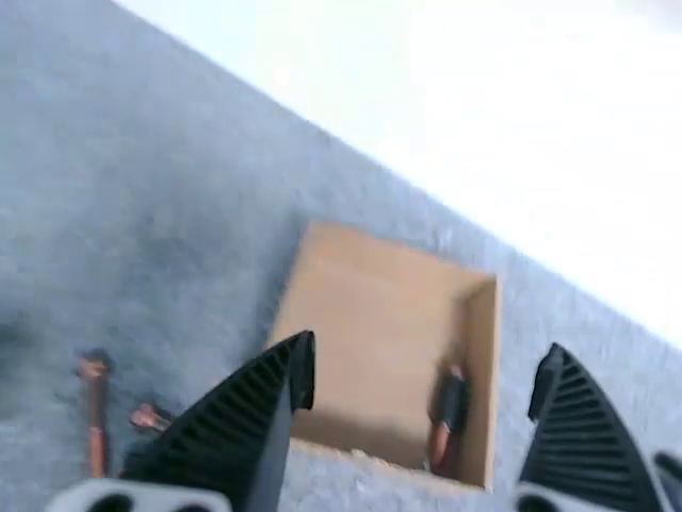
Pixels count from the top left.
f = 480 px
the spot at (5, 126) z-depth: 40.7 cm
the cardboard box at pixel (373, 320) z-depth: 38.9 cm
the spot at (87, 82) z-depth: 44.4 cm
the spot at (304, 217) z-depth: 42.3 cm
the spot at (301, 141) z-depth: 46.1 cm
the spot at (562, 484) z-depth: 8.0 cm
